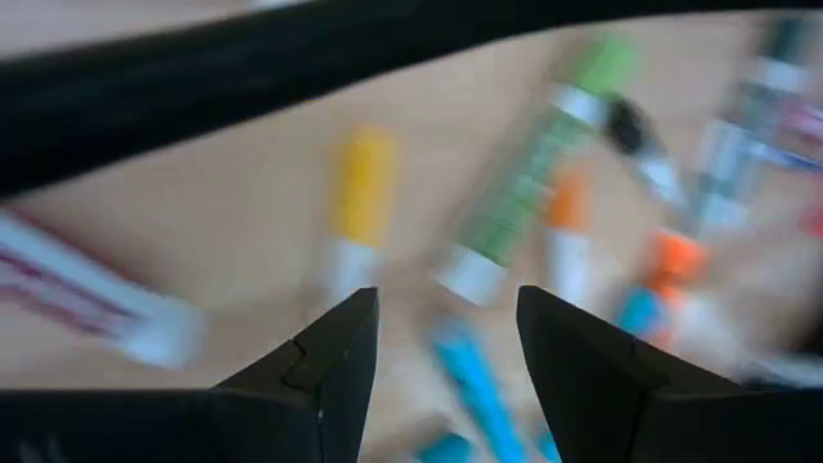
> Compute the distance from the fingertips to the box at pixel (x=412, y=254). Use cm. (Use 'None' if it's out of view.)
None
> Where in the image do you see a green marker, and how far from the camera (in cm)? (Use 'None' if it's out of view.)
(x=534, y=181), 16.0 centimetres
